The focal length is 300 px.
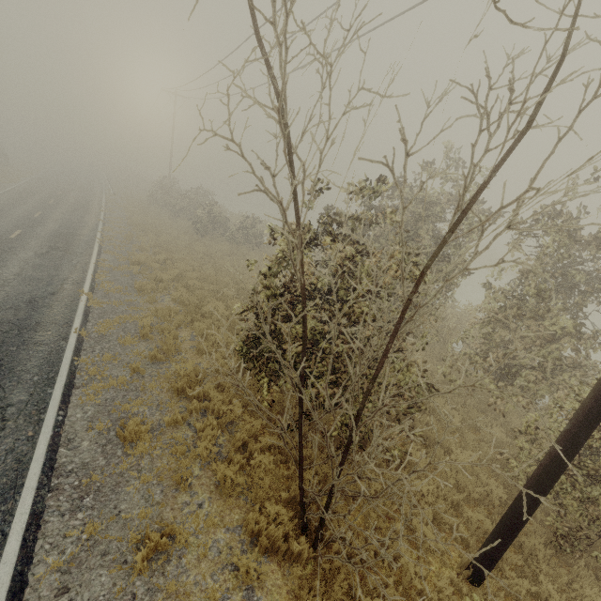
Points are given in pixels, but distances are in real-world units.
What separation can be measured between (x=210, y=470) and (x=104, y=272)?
1207 cm

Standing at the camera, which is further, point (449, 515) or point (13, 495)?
point (449, 515)

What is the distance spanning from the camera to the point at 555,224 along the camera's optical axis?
23.6 ft

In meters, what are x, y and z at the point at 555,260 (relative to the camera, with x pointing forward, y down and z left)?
(8.17, -1.09, -6.93)

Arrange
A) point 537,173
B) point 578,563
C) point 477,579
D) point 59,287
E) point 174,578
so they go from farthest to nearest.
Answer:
point 59,287
point 578,563
point 477,579
point 174,578
point 537,173

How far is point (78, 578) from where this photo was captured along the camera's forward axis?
424 centimetres

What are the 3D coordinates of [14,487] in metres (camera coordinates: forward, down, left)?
(4.99, 3.11, 4.75)

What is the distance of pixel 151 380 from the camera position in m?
8.20

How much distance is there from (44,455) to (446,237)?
7648 millimetres

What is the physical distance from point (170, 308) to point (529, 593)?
11.7m

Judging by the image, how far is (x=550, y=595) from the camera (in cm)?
523

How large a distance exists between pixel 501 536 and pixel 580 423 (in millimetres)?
2368

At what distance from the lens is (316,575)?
4949 millimetres

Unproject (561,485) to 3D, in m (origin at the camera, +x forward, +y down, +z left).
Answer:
(6.04, 3.71, -5.23)

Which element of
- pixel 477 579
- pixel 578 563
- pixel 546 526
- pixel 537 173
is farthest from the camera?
pixel 546 526

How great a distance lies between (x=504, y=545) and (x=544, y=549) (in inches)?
60.0

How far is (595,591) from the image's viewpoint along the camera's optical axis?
16.2 ft

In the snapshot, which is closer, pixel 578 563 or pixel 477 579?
pixel 477 579

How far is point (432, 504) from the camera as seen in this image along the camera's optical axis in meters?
6.32

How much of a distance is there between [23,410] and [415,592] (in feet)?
26.7

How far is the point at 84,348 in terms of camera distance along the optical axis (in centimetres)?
883
